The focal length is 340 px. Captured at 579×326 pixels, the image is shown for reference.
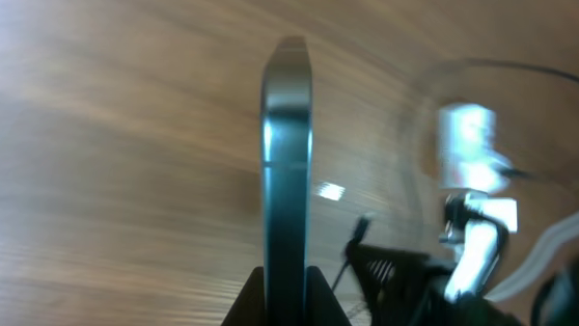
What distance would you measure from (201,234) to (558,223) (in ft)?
2.184

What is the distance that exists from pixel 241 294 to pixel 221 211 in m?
0.281

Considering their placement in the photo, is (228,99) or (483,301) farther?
(228,99)

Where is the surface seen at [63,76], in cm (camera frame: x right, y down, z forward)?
(-18.1, -6.9, 26.7)

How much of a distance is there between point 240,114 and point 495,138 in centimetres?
39.2

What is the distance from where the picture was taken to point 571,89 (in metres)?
0.547

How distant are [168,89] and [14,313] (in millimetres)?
239

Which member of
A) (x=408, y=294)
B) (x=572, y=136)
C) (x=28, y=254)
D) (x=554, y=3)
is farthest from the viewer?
(x=572, y=136)

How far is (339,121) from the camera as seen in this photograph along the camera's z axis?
0.382 m

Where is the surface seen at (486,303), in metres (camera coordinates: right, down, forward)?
(0.133, 0.095, 0.226)

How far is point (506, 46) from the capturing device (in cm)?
46.4

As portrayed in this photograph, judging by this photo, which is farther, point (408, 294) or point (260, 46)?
point (260, 46)

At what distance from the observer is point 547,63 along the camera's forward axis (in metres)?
0.507

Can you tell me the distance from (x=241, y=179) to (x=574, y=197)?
2.153 feet

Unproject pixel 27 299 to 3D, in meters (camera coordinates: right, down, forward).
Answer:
(-0.232, 0.121, 0.294)

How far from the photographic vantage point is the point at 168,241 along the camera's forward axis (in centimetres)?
33.4

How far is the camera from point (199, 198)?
33.7 centimetres

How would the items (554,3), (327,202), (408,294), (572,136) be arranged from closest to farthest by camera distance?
(408,294)
(327,202)
(554,3)
(572,136)

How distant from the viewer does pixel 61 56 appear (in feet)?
0.865

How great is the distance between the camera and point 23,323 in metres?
0.297

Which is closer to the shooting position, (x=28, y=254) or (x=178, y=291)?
(x=28, y=254)

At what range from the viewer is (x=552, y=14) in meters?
0.485

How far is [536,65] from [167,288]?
586 mm
